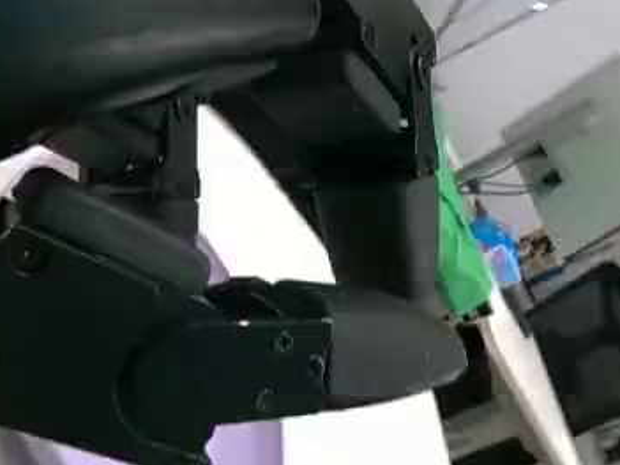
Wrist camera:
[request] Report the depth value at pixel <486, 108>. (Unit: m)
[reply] 2.295
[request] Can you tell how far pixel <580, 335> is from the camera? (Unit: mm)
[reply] 2035
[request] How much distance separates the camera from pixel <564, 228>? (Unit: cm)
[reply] 139.3
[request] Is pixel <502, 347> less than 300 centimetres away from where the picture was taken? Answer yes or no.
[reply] yes
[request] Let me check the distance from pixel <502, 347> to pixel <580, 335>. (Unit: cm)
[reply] 98.3
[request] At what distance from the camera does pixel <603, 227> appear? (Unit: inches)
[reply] 52.1
